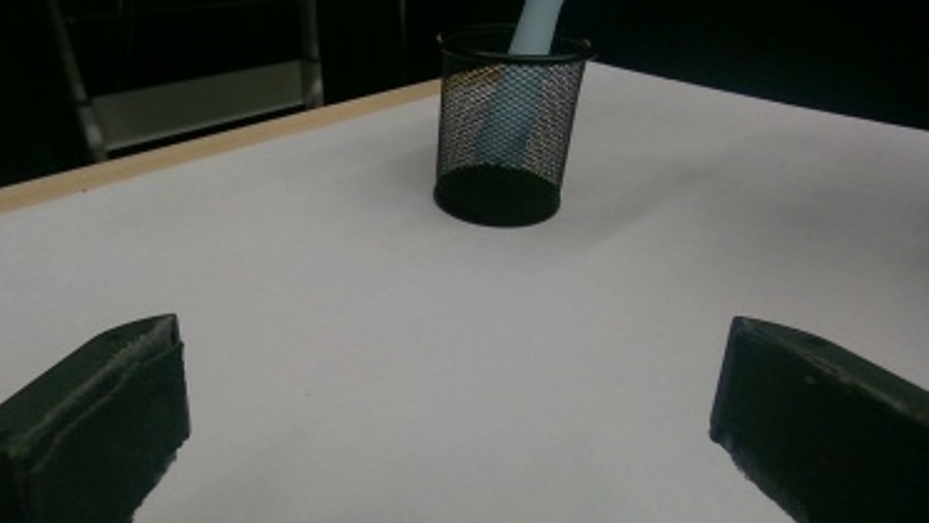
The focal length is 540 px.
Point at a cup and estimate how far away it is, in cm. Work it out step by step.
Pixel: (509, 93)
Edge pixels: (509, 226), (515, 56)
Span in pixels = sqrt((515 - 509)**2 + (226 - 56)**2) = 170 px
Actual span ~ 9.6 cm
Distance from the camera = focal length * actual span / span in pixels = 540 * 9.6 / 170 = 30.5 cm
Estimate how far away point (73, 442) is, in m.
0.062
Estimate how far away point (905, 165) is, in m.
0.422
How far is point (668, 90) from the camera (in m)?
0.584
